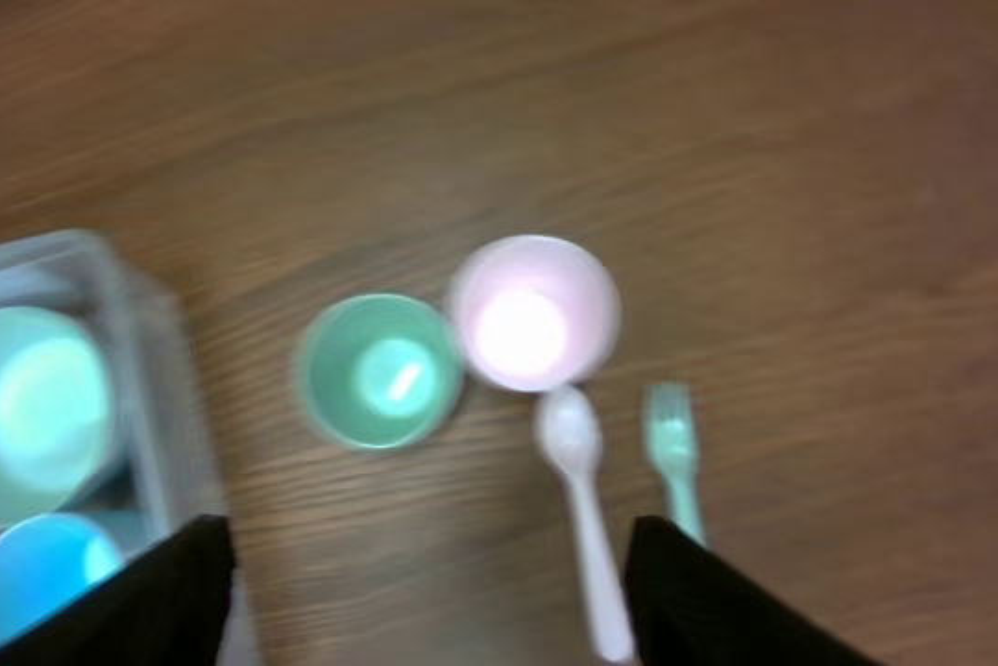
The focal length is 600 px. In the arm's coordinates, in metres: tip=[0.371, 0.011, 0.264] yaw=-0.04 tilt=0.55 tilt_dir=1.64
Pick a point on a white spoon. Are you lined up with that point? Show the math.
White spoon: pixel (566, 422)
Spot straight below the gripper: (450, 442)
Gap right in the picture ≈ 0.069 m
Gap up in the picture ≈ 0.013 m
Picture right, in the arm's axes = (cos(yaw), sin(yaw)) = (cos(-0.04), sin(-0.04)) = (0.999, -0.040)
Picture up, in the arm's axes = (-sin(yaw), cos(yaw)) = (0.040, 0.999)
Move = gap right × picture right + gap up × picture up = 0.069 × (0.999, -0.040) + 0.013 × (0.040, 0.999) = (0.069, 0.010) m
Target = tip + move = (0.371, 0.011) + (0.069, 0.010) = (0.440, 0.021) m
Length of the move = √(0.069² + 0.010²) = 0.070 m
Lined up (within 0.02 m)? 0.070 ≥ 0.02, so no
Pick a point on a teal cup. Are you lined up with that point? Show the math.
Teal cup: pixel (377, 369)
Spot straight below the gripper: (450, 442)
Gap right in the picture ≈ -0.045 m
Gap up in the picture ≈ 0.044 m
Picture right, in the arm's axes = (cos(yaw), sin(yaw)) = (cos(-0.04), sin(-0.04)) = (0.999, -0.040)
Picture up, in the arm's axes = (-sin(yaw), cos(yaw)) = (0.040, 0.999)
Move = gap right × picture right + gap up × picture up = -0.045 × (0.999, -0.040) + 0.044 × (0.040, 0.999) = (-0.043, 0.046) m
Target = tip + move = (0.371, 0.011) + (-0.043, 0.046) = (0.328, 0.057) m
Length of the move = √((-0.043)² + 0.046²) = 0.063 m
Lined up (within 0.02 m)? 0.063 ≥ 0.02, so no
